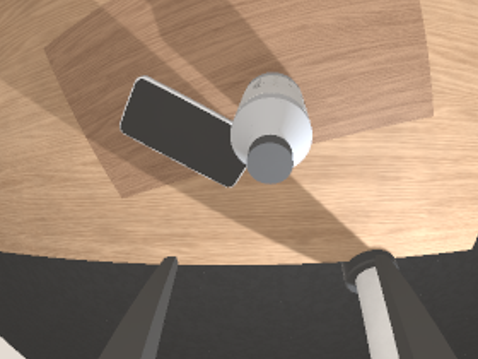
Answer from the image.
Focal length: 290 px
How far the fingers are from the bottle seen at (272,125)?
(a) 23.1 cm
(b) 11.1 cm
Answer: (b)
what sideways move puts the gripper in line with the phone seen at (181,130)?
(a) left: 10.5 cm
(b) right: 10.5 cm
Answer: (a)
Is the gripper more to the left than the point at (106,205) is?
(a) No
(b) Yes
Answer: (a)
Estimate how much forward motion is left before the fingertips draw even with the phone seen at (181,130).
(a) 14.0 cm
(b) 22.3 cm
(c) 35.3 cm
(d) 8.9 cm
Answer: (b)
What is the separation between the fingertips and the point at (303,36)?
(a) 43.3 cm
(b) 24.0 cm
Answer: (b)
